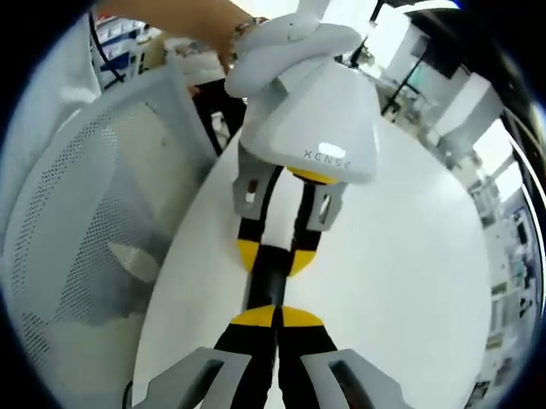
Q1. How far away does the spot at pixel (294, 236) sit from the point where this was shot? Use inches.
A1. 6.8

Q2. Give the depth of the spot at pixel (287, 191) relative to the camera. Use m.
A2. 0.253

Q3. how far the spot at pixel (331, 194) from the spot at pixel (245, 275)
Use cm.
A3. 12.5

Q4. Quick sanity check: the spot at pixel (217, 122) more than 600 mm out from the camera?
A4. yep

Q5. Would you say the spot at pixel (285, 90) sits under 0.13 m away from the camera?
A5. yep

